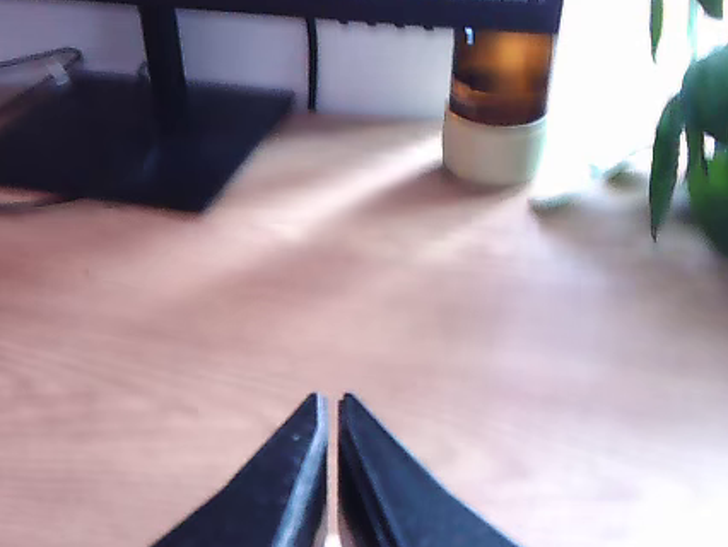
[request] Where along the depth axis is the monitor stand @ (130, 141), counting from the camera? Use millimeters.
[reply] 500 millimeters
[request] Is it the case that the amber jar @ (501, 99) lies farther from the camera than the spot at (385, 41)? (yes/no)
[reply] no
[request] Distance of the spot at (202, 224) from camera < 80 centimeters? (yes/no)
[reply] yes
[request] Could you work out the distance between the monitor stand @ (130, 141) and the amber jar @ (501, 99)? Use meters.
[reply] 0.238 meters
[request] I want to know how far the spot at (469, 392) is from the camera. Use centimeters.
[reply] 32.6 centimeters
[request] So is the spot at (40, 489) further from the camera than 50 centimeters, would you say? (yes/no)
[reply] no
